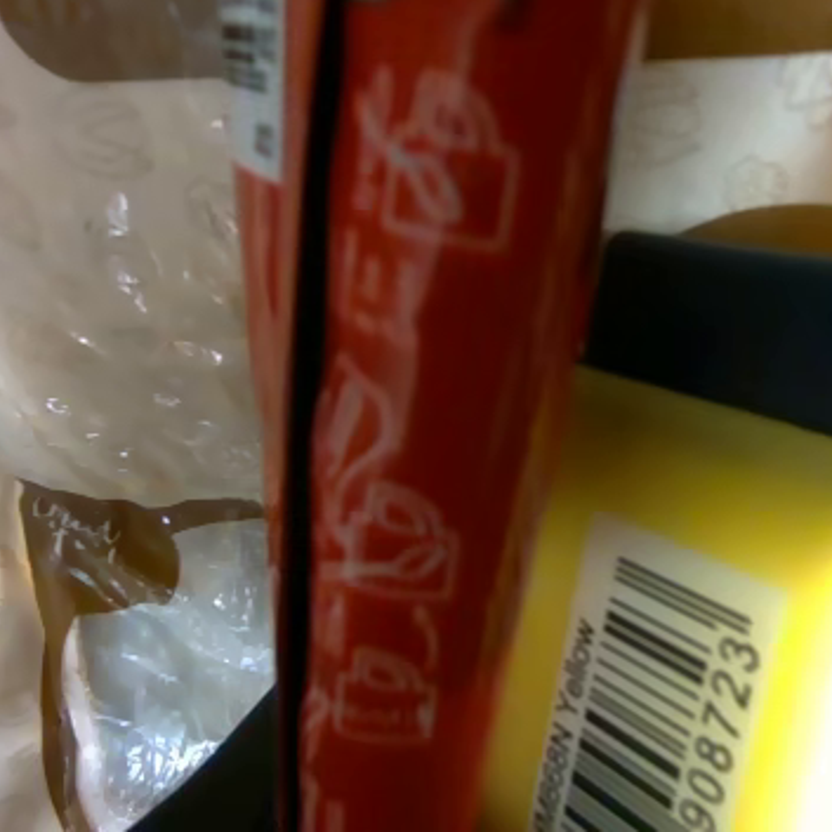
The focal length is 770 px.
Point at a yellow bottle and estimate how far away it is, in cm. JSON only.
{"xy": [712, 621], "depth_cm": 5.4}
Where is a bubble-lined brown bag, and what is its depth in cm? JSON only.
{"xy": [53, 338], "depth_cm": 8.8}
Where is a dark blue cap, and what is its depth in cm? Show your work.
Pixel: (795, 338)
Endpoints: (783, 419), (811, 257)
Span in pixels = √((811 - 783)² + (419 - 257)²) = 164 px
Real span ≈ 1.1 cm
Depth = focal length · real span / span in pixels = 770 · 1.1 / 164 = 5.2 cm
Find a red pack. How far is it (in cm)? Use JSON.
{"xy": [453, 338], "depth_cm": 4.6}
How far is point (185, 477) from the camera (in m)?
0.09
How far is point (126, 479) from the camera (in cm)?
9.3
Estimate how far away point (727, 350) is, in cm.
5.5
